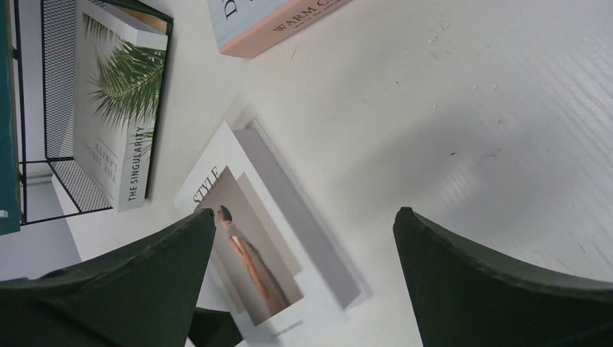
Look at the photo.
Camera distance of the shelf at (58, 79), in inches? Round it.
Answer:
20
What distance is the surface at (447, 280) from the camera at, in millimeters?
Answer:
93
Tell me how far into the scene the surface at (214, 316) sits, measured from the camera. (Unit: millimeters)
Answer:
372
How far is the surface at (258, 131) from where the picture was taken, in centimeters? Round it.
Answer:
34
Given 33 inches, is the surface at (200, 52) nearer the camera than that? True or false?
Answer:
true
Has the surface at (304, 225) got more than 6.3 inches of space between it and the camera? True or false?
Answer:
true
